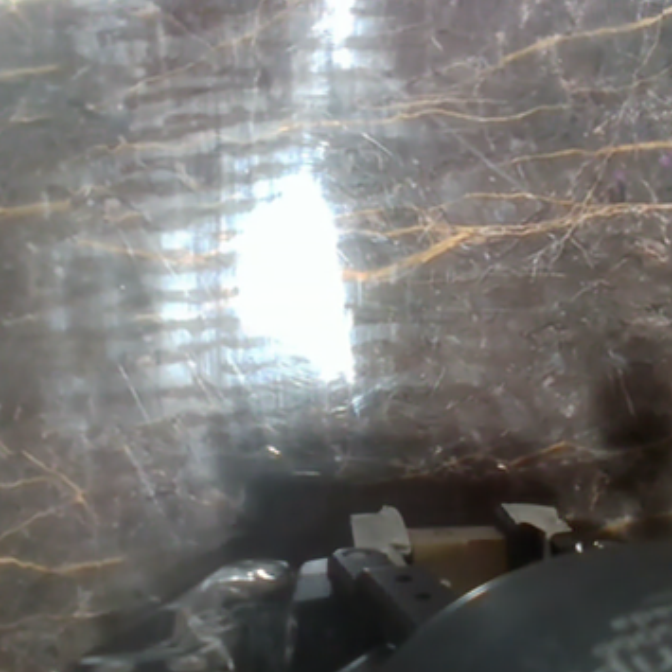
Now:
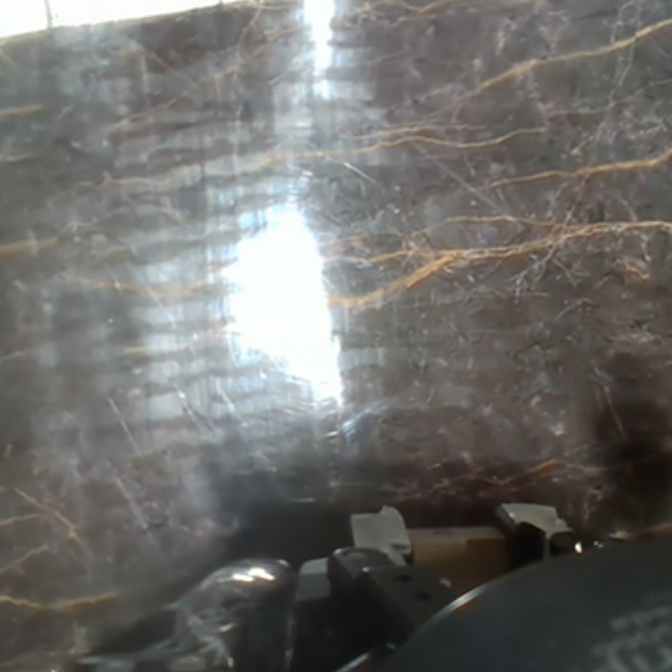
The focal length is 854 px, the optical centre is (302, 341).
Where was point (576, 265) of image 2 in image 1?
[594, 247]
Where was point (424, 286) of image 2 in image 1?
[440, 262]
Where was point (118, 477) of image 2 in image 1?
[126, 445]
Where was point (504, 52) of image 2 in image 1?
[528, 25]
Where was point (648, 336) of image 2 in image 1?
[664, 320]
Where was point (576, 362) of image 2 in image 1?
[590, 344]
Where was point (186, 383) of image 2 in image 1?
[197, 352]
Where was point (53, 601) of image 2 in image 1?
[59, 564]
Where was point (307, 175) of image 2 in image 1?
[324, 145]
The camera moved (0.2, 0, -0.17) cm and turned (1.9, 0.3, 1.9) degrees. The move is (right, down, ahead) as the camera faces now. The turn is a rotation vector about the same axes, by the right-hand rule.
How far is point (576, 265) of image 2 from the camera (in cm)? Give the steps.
In image 1: (594, 247)
Lens distortion: small
Corrected for the turn = (594, 247) rotated by (-1.9, -0.3, -1.9) degrees = (585, 266)
Parallax in x = 585 - 576 = 9 px, too small to triangulate
Estimated depth ≈ 26.2 cm
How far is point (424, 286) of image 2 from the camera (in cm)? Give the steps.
In image 1: (440, 262)
Lens distortion: small
Corrected for the turn = (440, 262) rotated by (-1.9, -0.3, -1.9) degrees = (433, 286)
Parallax in x = 433 - 424 = 9 px, too small to triangulate
Estimated depth ≈ 26.0 cm
